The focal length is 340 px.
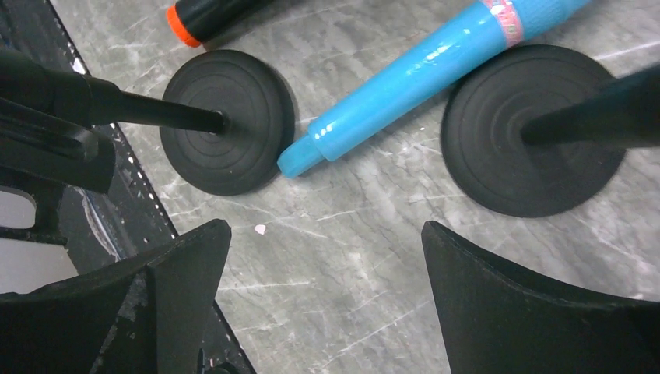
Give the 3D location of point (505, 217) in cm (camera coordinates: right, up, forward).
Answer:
(11.6, -2.2, 23.1)

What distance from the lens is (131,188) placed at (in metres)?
0.305

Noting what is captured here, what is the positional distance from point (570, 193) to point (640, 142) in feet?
0.399

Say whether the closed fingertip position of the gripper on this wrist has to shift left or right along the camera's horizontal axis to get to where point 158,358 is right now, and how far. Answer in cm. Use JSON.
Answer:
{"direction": "left", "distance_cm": 4.4}

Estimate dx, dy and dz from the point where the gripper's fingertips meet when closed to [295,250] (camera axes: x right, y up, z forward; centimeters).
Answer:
(-2.7, -3.3, 12.2)

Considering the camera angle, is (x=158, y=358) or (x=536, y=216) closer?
(x=158, y=358)

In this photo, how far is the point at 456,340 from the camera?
107 mm

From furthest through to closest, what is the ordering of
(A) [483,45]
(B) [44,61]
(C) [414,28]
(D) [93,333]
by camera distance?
(B) [44,61] > (C) [414,28] > (A) [483,45] > (D) [93,333]

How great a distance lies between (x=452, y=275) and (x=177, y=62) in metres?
0.281

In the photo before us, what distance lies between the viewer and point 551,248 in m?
0.225

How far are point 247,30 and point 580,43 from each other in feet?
0.768

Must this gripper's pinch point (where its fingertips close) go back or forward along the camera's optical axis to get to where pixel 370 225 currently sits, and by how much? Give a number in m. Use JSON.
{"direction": "forward", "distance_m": 0.105}

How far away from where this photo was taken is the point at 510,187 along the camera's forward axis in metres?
0.214

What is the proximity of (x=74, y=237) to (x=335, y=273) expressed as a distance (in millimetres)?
259

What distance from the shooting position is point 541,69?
205mm

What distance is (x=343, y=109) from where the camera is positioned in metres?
0.223

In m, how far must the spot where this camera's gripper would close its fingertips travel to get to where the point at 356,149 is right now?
0.115

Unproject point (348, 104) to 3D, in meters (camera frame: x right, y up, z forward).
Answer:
(0.008, 0.054, 0.223)

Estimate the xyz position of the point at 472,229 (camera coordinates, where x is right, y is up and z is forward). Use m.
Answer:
(0.096, -0.031, 0.237)

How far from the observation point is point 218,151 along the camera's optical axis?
0.261m

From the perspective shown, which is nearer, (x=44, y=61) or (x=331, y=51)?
(x=331, y=51)

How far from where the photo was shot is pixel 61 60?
31.4cm

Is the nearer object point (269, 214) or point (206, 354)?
point (269, 214)

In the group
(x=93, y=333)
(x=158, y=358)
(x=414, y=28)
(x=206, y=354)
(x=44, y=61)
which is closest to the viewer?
(x=93, y=333)

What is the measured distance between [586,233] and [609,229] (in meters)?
0.013

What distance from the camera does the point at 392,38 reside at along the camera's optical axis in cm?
24.1

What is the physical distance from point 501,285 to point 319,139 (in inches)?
6.60
